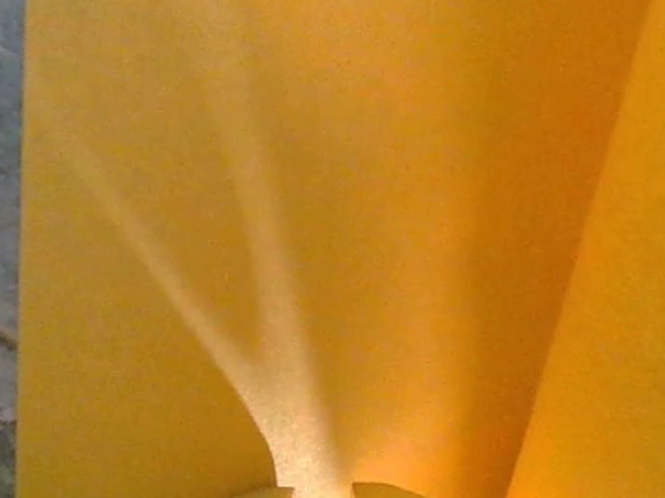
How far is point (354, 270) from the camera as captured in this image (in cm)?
8.1

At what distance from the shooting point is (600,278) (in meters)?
0.096

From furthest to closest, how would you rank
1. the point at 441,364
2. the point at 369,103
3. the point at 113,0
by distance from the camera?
the point at 441,364, the point at 369,103, the point at 113,0

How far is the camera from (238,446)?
3.12 inches

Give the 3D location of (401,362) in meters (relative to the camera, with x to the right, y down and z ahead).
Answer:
(0.008, 0.014, 0.091)

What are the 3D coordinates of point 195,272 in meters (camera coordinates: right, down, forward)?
(-0.013, 0.002, 0.067)

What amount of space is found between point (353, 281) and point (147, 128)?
32mm

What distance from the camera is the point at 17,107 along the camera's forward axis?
0.051 meters

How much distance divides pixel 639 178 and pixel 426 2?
36 millimetres

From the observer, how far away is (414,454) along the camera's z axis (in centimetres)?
10.0

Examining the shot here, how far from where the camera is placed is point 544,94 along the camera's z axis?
86 millimetres

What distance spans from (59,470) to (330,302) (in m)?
0.032

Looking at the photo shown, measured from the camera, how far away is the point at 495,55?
79 millimetres

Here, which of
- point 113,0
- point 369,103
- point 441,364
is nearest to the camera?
point 113,0

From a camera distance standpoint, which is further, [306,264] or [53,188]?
[306,264]

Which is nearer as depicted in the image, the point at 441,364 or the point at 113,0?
the point at 113,0

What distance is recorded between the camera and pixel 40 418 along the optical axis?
61mm

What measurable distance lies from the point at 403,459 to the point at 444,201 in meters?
0.037

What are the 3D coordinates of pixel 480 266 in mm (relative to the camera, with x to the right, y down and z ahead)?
(18, 2, 93)

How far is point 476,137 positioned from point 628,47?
0.078 feet

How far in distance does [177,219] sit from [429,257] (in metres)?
0.034

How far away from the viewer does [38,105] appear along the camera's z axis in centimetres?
5.2

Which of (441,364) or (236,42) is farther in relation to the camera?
(441,364)
